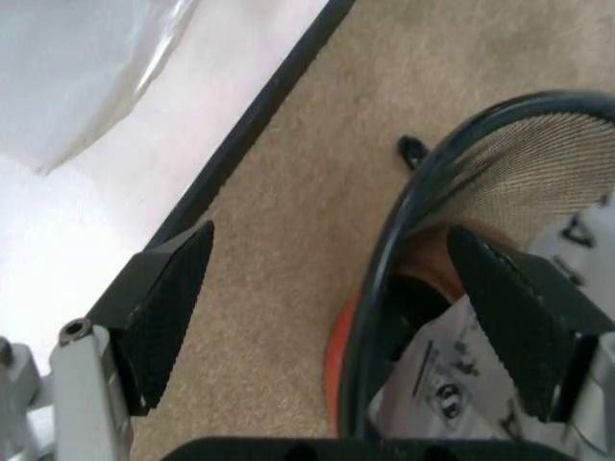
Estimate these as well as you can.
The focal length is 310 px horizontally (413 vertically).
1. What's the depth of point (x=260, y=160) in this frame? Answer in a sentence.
The camera sees point (x=260, y=160) at a depth of 0.407 m.
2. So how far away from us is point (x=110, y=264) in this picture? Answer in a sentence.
From the look of it, point (x=110, y=264) is 0.295 m from the camera.
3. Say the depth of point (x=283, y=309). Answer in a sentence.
The camera sees point (x=283, y=309) at a depth of 0.378 m.
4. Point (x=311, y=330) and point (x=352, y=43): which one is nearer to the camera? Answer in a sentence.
Of point (x=311, y=330) and point (x=352, y=43), the camera is closer to point (x=311, y=330).
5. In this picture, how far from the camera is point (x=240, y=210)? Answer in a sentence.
The camera depth at point (x=240, y=210) is 0.394 m.
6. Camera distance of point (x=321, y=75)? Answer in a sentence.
From the lens, point (x=321, y=75) is about 0.436 m away.
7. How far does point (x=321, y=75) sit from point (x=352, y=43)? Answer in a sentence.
The 3D distance between point (x=352, y=43) and point (x=321, y=75) comes to 0.062 m.
